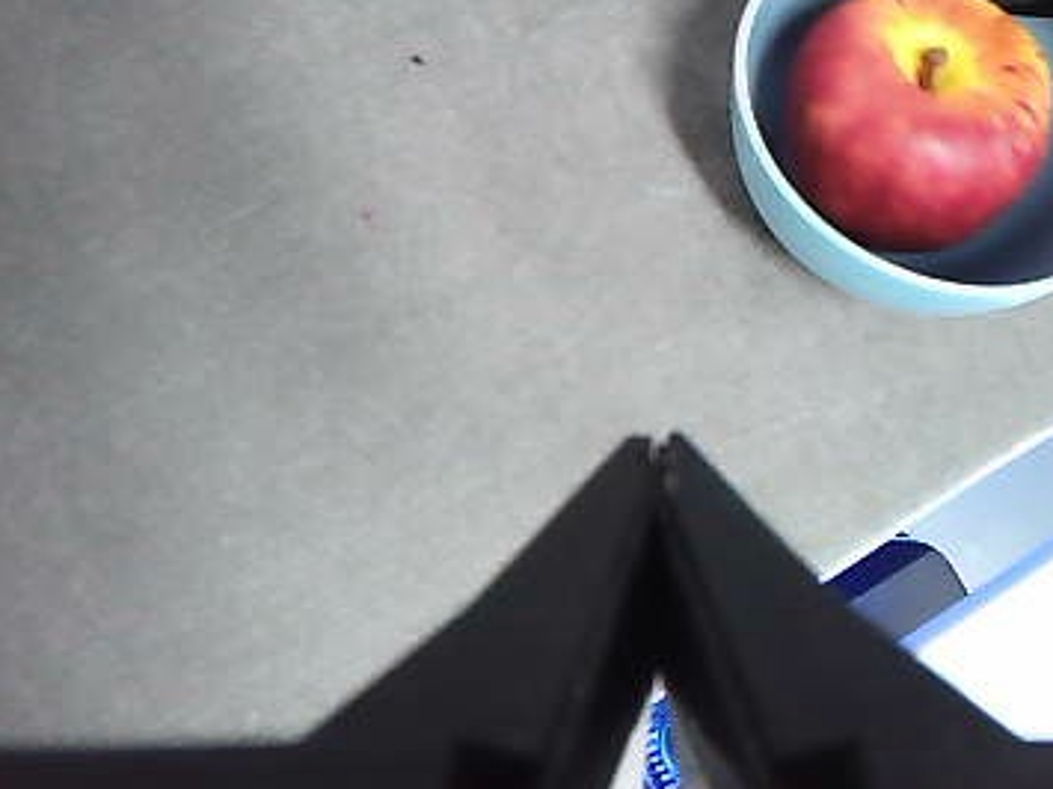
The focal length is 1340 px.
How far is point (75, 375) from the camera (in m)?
0.340
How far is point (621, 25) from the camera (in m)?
0.414
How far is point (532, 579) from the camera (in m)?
0.099
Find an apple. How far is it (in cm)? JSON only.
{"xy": [918, 84], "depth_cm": 35.8}
